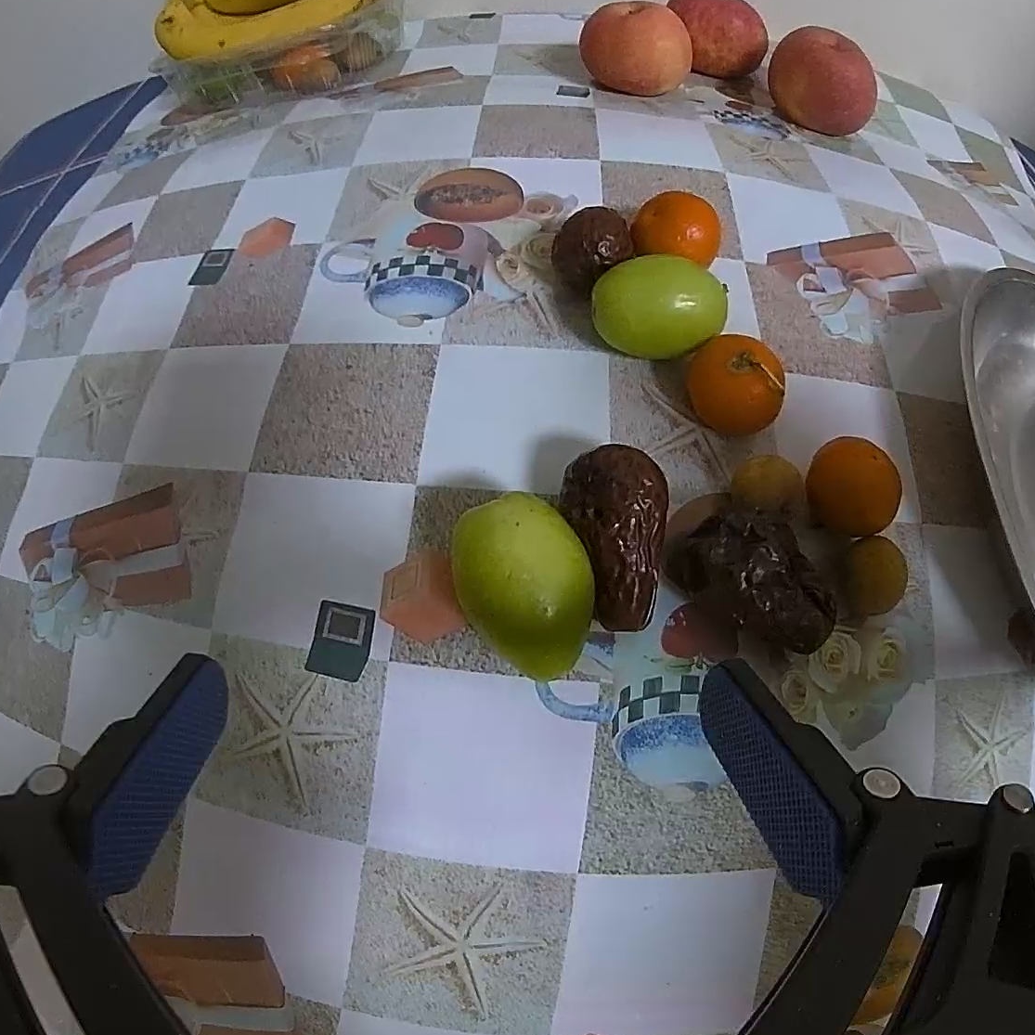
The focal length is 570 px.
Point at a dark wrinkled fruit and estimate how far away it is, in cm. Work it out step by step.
Pixel: (616, 498)
Endpoints: (597, 620), (621, 445)
Size in pixels = √((621 − 597)² + (620 − 445)²) = 177 px
Real size ≈ 5.2 cm
Distance from the camera = focal length × real size ÷ size in pixels = 570 × 5.2 ÷ 177 = 16.7 cm
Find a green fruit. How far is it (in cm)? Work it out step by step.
Pixel: (523, 577)
Endpoints: (489, 502), (564, 673)
Size in pixels = √((564 − 489)² + (673 − 502)²) = 187 px
Real size ≈ 5.1 cm
Distance from the camera = focal length × real size ÷ size in pixels = 570 × 5.1 ÷ 187 = 15.5 cm
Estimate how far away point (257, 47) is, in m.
0.278
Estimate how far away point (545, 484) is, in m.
0.192
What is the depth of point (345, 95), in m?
0.313
